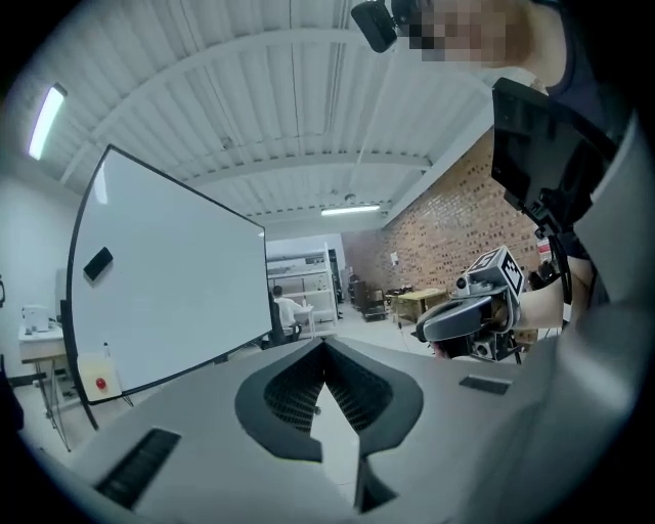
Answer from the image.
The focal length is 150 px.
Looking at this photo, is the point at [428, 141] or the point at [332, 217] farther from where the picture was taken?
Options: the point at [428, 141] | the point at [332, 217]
the point at [332, 217]
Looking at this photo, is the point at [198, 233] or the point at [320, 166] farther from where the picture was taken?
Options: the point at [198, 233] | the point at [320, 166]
the point at [320, 166]
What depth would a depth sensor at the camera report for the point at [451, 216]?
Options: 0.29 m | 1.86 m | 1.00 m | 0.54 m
1.86 m
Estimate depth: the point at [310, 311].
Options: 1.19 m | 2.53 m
2.53 m
